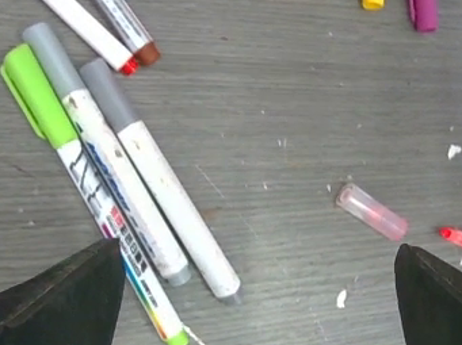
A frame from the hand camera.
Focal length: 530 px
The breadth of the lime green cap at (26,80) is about 0.6 inches.
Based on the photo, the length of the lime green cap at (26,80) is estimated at 1.6 inches.
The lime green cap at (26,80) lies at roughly 8.2 inches from the camera.
